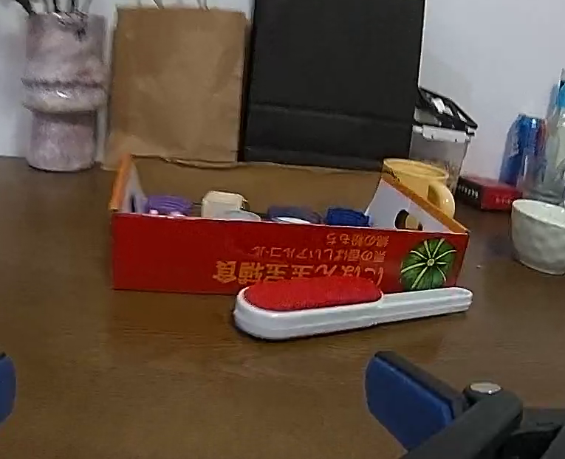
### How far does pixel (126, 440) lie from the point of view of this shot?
283 millimetres.

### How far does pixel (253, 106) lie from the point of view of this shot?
783 millimetres.

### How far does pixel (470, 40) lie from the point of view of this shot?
896 millimetres.

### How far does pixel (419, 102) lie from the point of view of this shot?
837 millimetres.

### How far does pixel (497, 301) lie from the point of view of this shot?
541 millimetres.

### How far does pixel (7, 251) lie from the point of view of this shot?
484 millimetres.

